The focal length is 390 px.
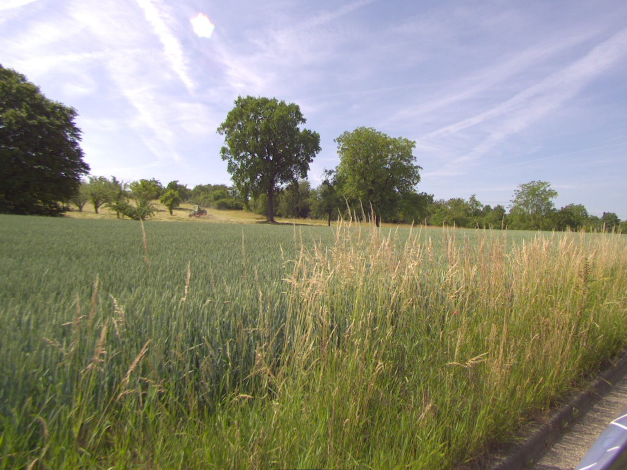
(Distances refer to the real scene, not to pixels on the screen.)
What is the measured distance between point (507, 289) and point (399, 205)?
170 ft

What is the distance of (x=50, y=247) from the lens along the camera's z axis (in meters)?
7.08

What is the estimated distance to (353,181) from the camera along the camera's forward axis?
56.1 meters

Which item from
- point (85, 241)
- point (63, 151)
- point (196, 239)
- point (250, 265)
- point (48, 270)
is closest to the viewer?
point (48, 270)

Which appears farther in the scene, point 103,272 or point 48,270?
point 103,272

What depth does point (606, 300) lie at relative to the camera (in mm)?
5225

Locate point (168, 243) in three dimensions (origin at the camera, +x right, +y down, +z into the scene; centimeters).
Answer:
(-354, 21, 946)

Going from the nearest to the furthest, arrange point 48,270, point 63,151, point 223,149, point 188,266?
point 48,270 → point 188,266 → point 63,151 → point 223,149

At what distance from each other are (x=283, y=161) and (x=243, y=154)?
793 cm

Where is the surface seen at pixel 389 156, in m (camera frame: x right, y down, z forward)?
(12.15, -12.06, 61.83)

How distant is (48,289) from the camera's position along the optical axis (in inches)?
132

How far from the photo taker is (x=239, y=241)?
10.9 m

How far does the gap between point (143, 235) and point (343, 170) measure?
49.8 meters

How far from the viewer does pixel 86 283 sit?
379cm

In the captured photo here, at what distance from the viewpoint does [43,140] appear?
32.4 m

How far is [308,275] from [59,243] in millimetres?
6063

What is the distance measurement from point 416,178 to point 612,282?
54.5m

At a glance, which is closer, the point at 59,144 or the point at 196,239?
the point at 196,239

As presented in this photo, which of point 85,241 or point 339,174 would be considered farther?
point 339,174

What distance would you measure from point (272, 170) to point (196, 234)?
5385 cm

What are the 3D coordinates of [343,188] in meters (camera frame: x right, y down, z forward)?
(4.46, -6.56, 56.73)

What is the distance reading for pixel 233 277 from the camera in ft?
15.2

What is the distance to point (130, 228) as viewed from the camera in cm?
1267
